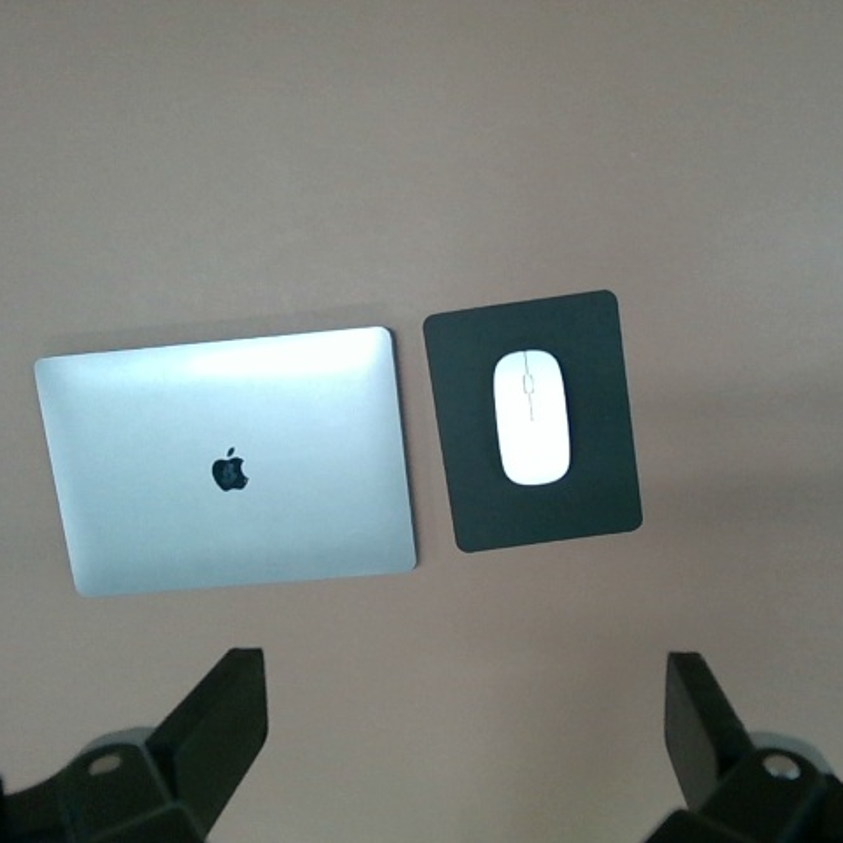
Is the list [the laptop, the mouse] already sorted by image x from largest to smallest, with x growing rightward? no
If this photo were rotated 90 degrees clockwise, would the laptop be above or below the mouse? above
